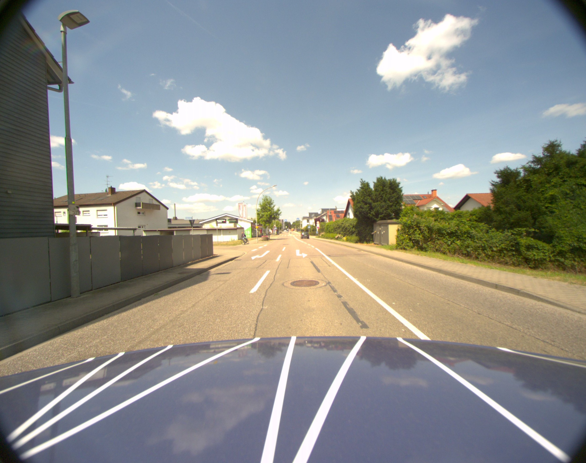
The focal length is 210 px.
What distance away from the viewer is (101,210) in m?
37.2

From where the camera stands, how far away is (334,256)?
13425 mm

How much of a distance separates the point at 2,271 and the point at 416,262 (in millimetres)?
12570

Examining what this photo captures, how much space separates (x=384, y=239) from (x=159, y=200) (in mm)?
46565

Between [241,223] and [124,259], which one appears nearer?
[124,259]

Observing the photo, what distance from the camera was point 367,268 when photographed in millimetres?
8898

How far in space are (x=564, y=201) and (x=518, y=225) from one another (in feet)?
7.87

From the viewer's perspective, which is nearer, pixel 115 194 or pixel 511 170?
pixel 511 170

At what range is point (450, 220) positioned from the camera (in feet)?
57.7

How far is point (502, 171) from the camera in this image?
15.2m

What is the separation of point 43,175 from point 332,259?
12.2 m

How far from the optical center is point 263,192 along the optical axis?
28072mm

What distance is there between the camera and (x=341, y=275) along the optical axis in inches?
301

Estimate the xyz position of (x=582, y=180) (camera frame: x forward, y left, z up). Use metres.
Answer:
(11.74, -16.47, 3.04)

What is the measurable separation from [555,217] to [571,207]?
120 cm

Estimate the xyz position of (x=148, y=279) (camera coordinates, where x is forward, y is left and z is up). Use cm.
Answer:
(736, 520, -165)

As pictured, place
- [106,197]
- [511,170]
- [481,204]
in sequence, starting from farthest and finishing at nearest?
[106,197]
[481,204]
[511,170]

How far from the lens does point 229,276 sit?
8.15 m

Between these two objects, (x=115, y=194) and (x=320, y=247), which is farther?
(x=115, y=194)

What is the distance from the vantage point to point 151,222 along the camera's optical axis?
4286 cm

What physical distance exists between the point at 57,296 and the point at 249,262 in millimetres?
7924

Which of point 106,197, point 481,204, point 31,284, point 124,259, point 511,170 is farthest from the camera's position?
point 106,197

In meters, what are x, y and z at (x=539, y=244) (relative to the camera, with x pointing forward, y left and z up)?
(11.89, -14.20, -0.59)
